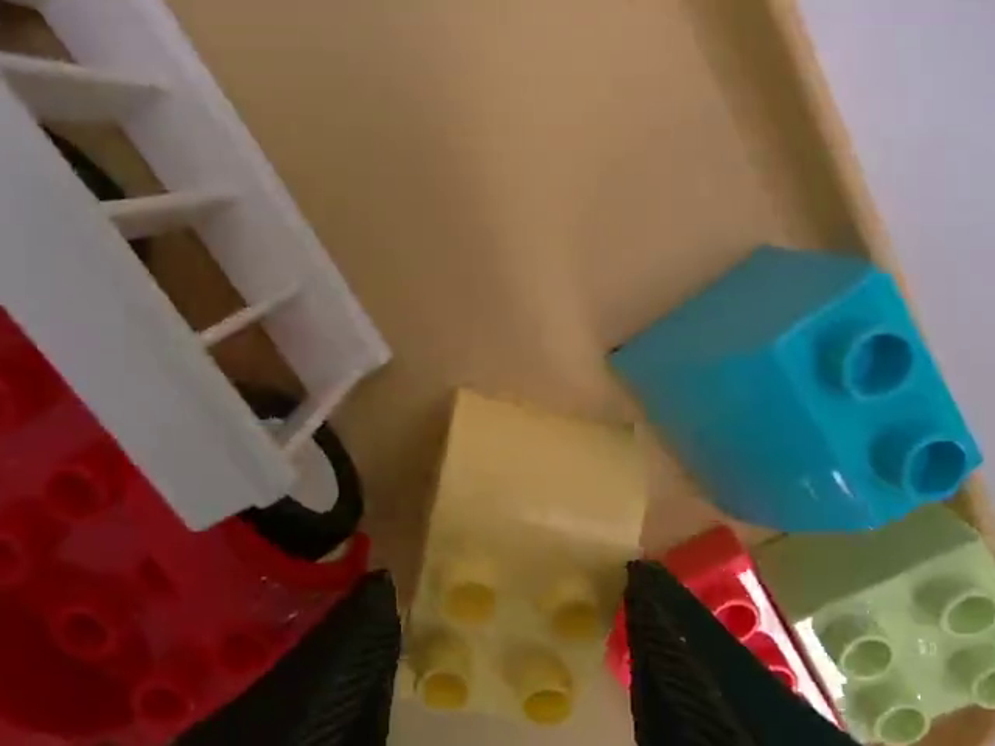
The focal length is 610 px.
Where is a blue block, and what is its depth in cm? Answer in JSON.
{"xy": [778, 390], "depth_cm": 7.5}
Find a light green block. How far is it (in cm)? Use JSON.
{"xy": [894, 608], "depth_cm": 9.7}
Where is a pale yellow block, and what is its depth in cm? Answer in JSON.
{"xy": [537, 484], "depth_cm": 8.9}
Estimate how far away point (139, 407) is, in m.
0.062
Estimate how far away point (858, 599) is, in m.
0.096
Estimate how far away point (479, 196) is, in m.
0.094
